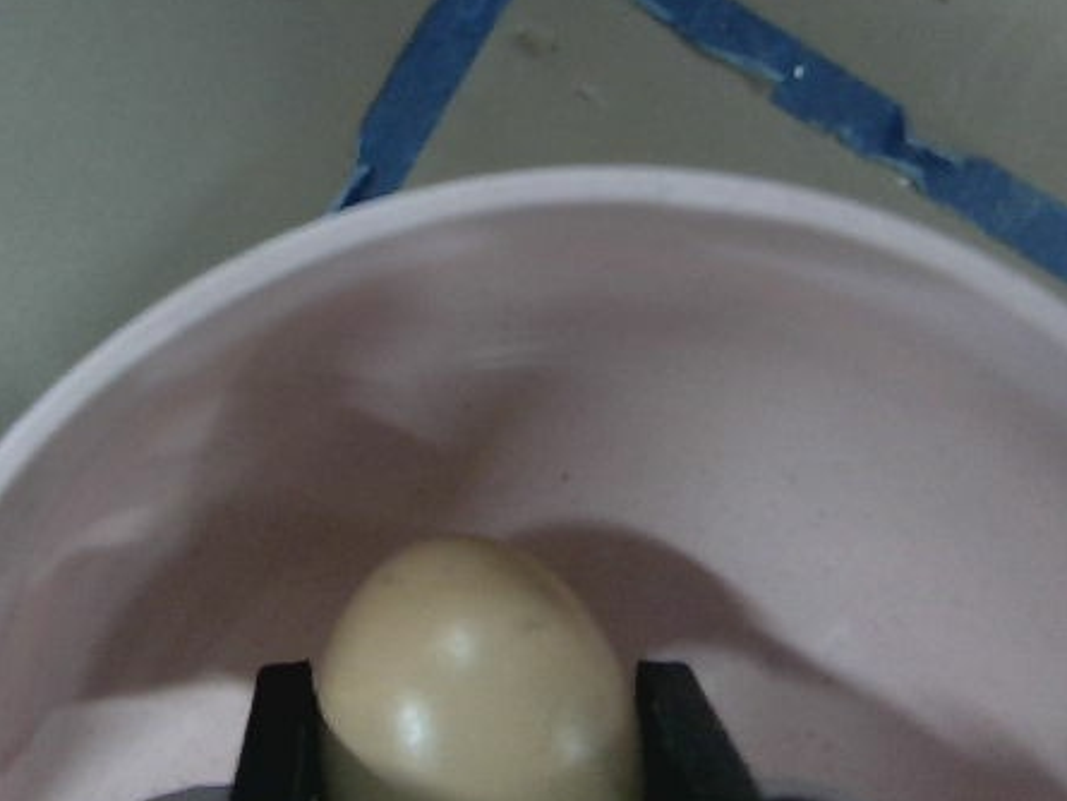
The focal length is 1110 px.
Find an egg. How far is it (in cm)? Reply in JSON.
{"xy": [478, 701], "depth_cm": 13.0}
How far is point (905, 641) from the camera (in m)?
0.168
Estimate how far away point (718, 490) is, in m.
0.160
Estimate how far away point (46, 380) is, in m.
0.170
